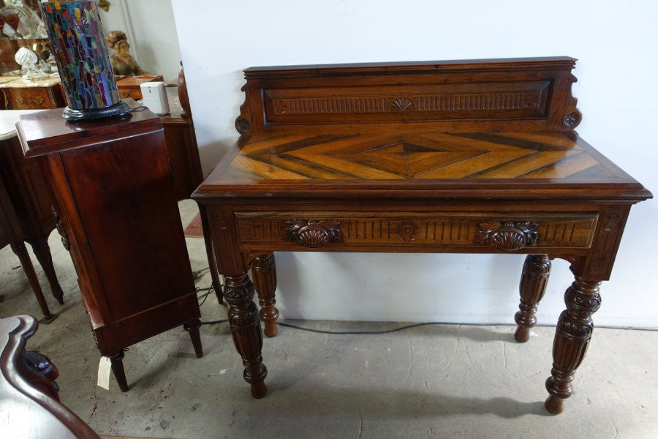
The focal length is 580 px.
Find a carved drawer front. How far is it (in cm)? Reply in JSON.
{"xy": [417, 229], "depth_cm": 147.4}
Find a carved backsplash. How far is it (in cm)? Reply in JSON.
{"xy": [413, 101], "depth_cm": 175.1}
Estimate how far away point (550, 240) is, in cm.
145.8
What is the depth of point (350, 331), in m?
2.18
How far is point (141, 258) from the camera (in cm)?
173.5
